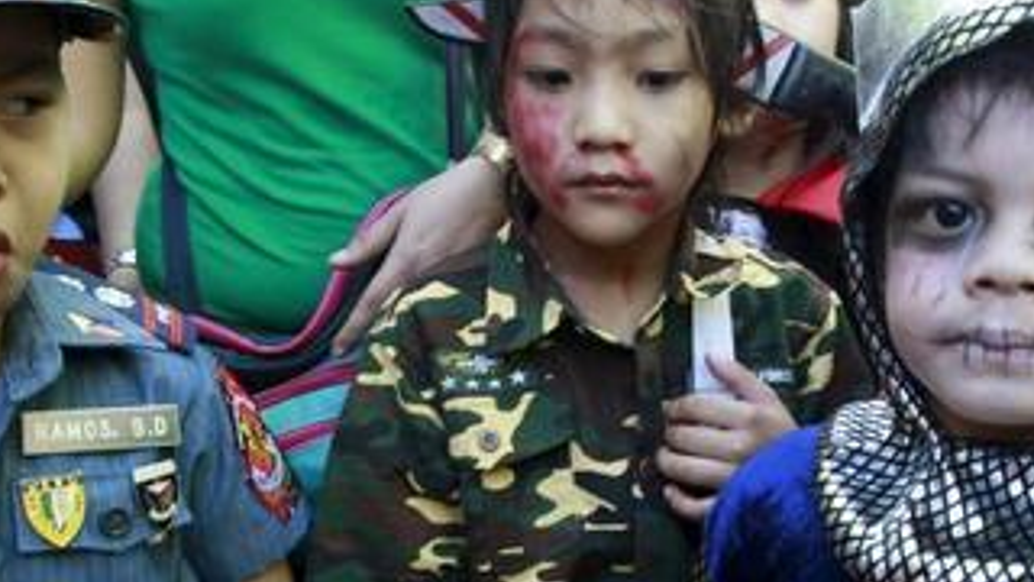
length (the name tag on uniform at (101, 428)): 7.1 centimeters
